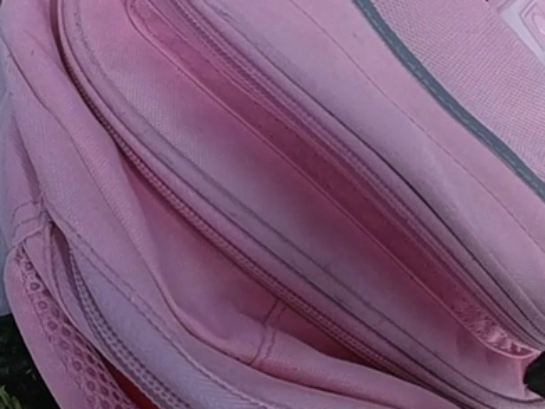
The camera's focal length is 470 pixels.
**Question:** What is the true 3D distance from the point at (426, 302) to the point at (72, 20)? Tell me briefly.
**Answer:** Roughly 13.1 centimetres.

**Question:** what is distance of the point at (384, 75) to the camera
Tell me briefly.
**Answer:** Estimated at 13.0 centimetres.

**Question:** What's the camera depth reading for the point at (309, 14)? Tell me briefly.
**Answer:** Depth: 12.9 centimetres.

